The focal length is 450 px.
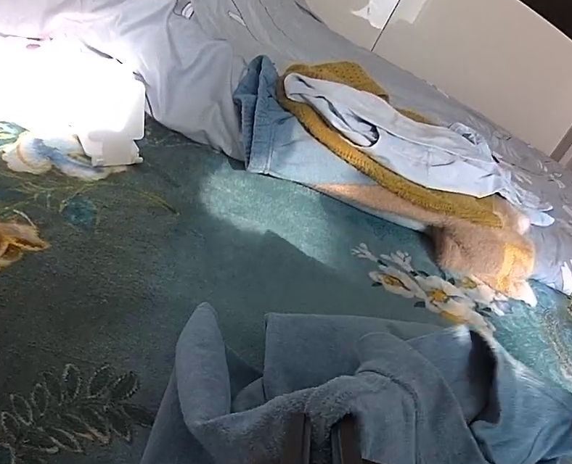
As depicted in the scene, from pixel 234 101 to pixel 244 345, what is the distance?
12.23 inches

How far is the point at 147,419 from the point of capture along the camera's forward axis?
0.821ft

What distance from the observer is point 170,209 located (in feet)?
1.433

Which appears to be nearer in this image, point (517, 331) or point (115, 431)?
point (115, 431)

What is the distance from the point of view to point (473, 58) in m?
1.733

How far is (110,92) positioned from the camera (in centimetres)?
48.3

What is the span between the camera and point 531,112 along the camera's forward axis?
183.8cm

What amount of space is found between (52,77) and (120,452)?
0.450 meters

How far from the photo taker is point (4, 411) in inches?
8.35

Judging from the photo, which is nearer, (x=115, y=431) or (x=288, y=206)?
(x=115, y=431)

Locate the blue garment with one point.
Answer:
[380, 421]

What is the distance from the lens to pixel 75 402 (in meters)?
0.239

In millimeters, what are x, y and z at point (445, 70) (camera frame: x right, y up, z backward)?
(672, 727, -1776)

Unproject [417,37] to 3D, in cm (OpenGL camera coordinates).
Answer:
(52.9, 84.2, -170.5)

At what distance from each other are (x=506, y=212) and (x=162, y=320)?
556 mm

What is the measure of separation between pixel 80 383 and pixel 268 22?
1.008 metres

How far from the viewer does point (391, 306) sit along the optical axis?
1.485ft

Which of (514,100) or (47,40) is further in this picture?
(514,100)

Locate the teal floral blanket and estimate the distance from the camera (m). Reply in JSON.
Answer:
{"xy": [17, 305], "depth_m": 0.277}
